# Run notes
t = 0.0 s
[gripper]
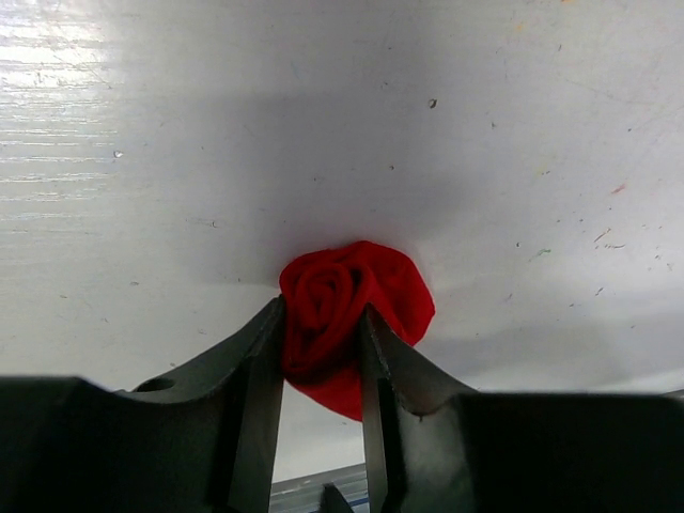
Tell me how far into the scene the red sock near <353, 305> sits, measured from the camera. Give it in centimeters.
14.0 cm
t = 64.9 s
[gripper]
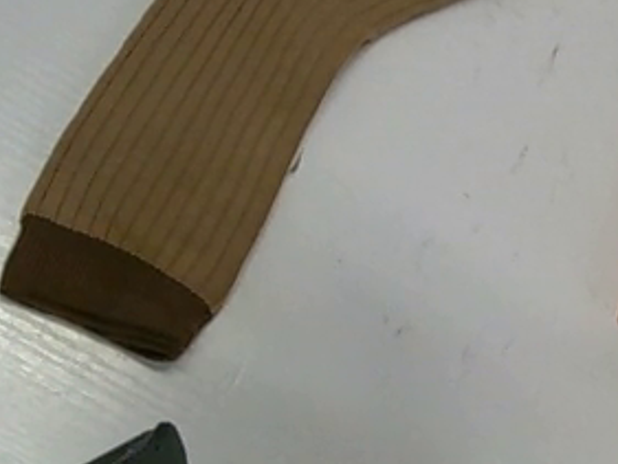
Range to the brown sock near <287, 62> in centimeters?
36.4 cm
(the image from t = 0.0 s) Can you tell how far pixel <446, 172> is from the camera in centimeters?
14.3 cm
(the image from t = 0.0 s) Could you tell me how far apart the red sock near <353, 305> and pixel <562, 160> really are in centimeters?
9.4 cm
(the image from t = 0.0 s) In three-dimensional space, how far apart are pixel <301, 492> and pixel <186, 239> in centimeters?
26.7 cm
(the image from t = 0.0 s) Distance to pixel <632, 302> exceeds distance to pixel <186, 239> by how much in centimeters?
11.8 cm
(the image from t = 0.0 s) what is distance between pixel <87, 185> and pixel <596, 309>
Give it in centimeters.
26.2 cm
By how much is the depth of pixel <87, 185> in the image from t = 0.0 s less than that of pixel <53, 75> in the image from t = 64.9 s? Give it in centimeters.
23.2 cm
